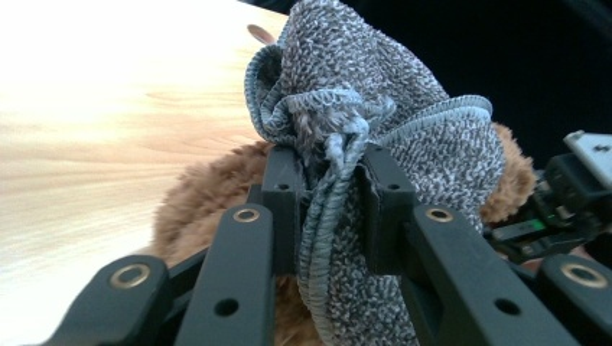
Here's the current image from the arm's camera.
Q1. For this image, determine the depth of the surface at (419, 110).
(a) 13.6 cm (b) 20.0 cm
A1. a

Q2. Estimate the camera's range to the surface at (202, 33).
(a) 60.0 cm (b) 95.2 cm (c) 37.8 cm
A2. c

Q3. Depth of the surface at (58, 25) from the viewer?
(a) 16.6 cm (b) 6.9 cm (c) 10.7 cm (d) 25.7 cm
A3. d

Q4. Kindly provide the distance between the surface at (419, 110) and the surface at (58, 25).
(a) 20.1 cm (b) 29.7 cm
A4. b

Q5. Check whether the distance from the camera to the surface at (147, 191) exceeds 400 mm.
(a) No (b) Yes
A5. a

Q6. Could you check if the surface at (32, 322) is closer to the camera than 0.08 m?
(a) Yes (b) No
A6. b

